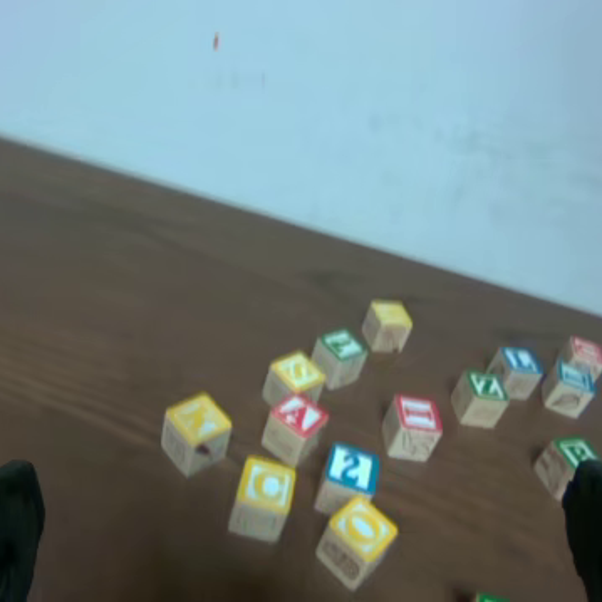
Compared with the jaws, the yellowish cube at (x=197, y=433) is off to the left.
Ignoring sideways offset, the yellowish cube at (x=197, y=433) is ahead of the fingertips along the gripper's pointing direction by 18.0 cm.
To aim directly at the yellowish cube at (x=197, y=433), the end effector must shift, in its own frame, down.
